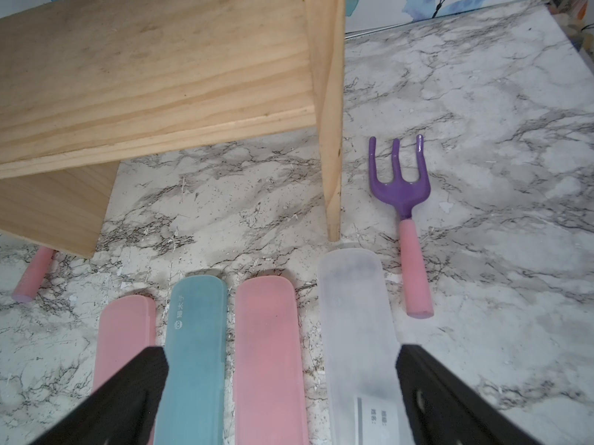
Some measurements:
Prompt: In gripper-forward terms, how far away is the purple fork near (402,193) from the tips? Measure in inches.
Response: 9.4 inches.

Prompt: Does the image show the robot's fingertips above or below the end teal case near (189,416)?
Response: Above.

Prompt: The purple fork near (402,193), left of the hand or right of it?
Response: Right.

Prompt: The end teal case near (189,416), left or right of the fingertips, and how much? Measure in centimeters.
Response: Left by 10.1 centimeters.

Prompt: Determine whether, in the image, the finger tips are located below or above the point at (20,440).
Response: Above.

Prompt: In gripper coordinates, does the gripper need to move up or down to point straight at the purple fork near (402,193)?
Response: Down.

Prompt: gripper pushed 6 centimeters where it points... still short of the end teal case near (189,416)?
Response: Yes.

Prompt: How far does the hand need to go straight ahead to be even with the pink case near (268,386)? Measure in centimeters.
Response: 10.6 centimeters.

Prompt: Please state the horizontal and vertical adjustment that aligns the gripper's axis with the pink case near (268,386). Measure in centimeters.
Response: Left by 1.2 centimeters, then down by 18.5 centimeters.

